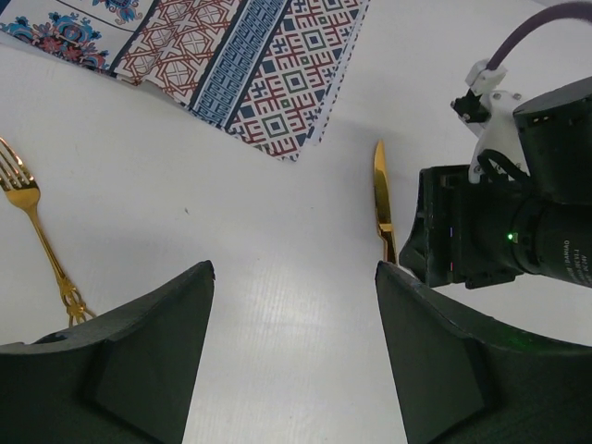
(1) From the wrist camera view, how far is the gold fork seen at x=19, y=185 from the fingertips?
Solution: 12.6in
